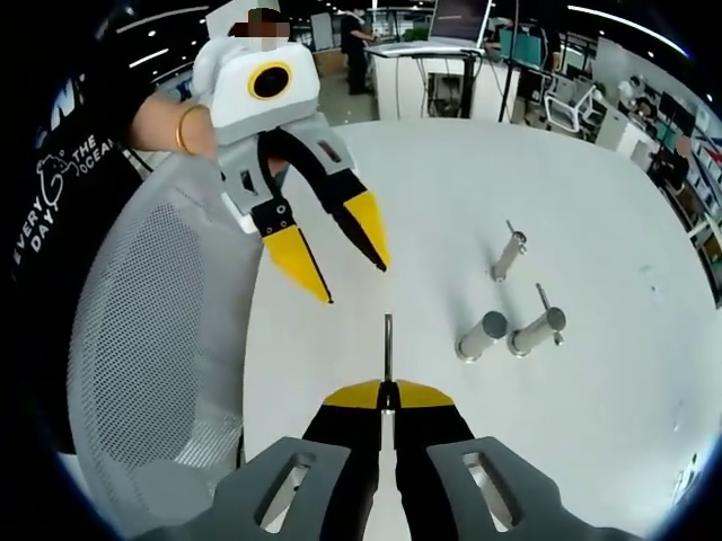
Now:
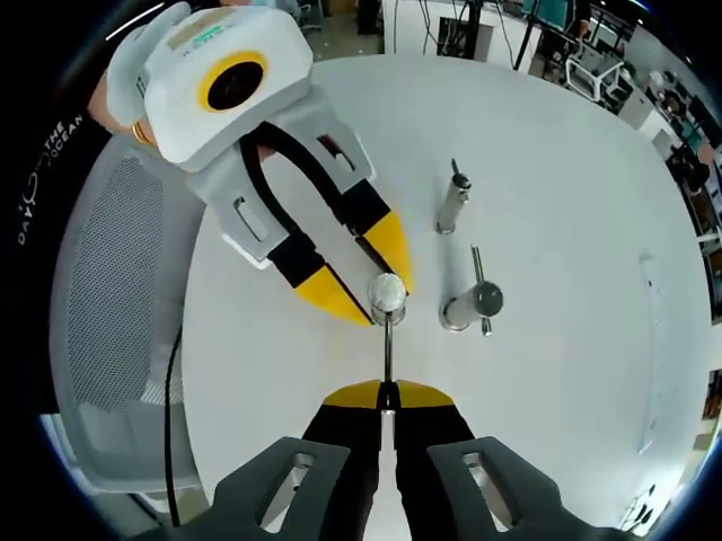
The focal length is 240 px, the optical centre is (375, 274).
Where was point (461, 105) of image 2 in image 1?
[483, 167]
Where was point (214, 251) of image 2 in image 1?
[281, 309]
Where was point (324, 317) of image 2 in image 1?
[414, 363]
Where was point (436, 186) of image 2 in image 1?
[483, 242]
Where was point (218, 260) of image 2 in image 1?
[287, 318]
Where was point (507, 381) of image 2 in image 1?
[563, 389]
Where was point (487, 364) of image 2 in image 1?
[548, 378]
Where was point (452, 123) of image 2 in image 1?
[481, 185]
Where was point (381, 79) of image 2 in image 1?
[409, 145]
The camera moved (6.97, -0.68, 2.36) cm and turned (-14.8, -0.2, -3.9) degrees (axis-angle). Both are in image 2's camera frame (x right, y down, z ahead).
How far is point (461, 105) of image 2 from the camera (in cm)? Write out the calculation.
Same point in image 1: (483, 167)
Lens distortion: too large to triangulate
Depth by eye: about 25.2 cm
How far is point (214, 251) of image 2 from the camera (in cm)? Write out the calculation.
Same point in image 1: (281, 309)
Lens distortion: too large to triangulate
Depth by eye: about 20.5 cm
